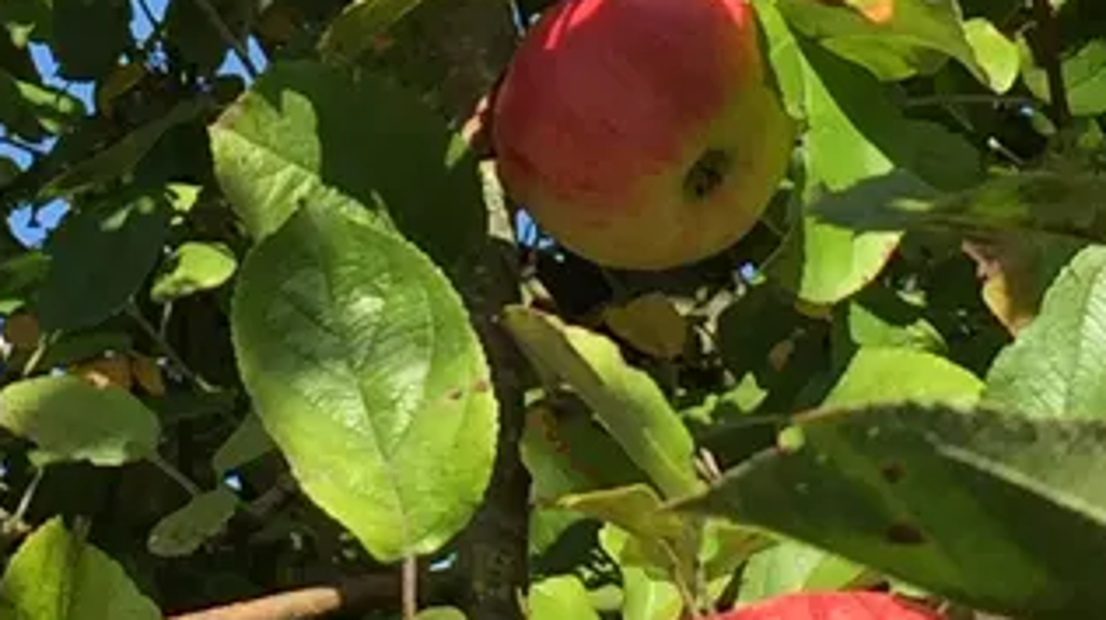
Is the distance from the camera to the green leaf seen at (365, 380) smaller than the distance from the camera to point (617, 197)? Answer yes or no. Yes
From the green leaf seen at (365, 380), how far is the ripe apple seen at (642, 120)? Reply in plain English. Taking depth into account, the green leaf seen at (365, 380) and the ripe apple seen at (642, 120) are 0.134 m apart.
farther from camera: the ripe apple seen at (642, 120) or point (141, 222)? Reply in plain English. Comparing how far the ripe apple seen at (642, 120) and point (141, 222) are from the camera, the farther is point (141, 222).
